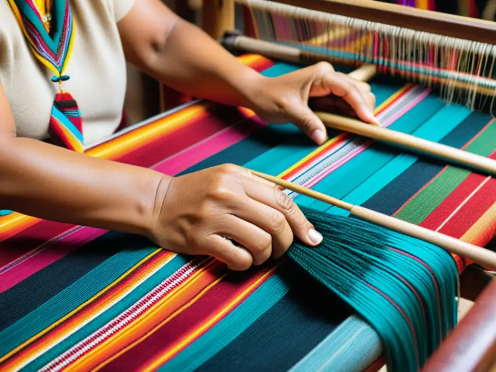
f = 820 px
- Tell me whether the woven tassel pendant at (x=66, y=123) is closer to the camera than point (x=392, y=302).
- no
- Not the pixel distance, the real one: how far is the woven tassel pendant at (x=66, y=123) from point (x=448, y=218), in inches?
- 18.2 inches
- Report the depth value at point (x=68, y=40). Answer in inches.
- 39.1 inches
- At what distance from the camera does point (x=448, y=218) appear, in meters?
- 0.879 meters
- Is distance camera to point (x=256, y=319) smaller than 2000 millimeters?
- yes
